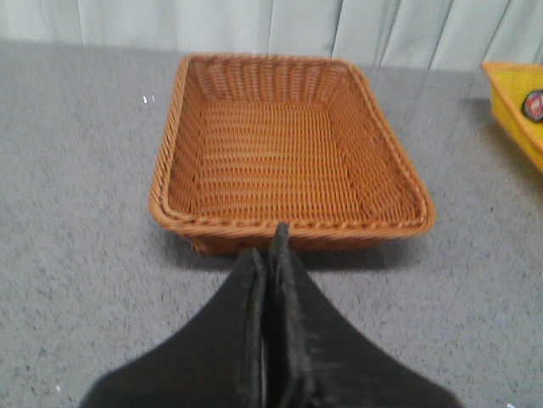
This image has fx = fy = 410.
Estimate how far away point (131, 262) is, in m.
0.371
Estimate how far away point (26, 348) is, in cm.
30.4
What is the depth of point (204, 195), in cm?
43.1
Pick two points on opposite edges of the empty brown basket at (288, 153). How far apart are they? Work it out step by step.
Real size ~ 24.1 cm
Edge pixels: (159, 154), (405, 154)
Size in the image = 405 - 159 = 246 px
